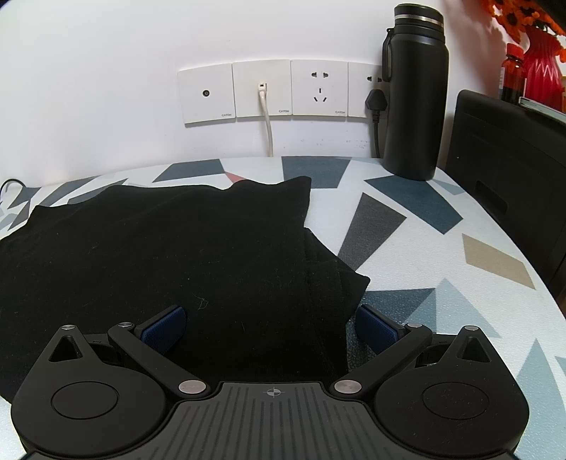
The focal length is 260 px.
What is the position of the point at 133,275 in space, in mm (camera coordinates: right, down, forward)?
(-85, 17, 148)

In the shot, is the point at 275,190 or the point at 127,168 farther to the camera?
the point at 127,168

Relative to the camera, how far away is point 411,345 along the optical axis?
7.0 centimetres

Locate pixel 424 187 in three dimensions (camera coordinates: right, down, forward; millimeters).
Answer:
(184, -71, 273)

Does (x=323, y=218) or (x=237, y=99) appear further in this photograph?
(x=237, y=99)

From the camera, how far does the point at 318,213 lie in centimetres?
23.1

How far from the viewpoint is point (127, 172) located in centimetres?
36.0

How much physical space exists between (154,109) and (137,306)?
320 millimetres

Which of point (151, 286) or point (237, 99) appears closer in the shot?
point (151, 286)

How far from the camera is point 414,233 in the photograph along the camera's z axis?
202mm

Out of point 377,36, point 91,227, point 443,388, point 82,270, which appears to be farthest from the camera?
point 377,36

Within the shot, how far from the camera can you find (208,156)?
0.373 metres

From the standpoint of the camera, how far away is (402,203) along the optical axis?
0.242 meters

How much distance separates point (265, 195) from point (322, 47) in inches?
9.44

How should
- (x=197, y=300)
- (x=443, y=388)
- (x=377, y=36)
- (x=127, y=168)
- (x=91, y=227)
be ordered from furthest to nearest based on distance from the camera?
(x=127, y=168)
(x=377, y=36)
(x=91, y=227)
(x=197, y=300)
(x=443, y=388)

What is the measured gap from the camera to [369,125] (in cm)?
33.4

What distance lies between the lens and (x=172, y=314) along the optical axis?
110 mm

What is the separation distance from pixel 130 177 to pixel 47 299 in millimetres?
259

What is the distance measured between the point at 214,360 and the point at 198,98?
1.121 feet

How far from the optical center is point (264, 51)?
11.00 inches

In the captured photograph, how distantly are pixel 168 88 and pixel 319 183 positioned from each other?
0.833 ft

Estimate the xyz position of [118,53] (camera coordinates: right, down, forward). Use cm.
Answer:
(-22.1, -28.2, 25.9)

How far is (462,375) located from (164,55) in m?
0.420
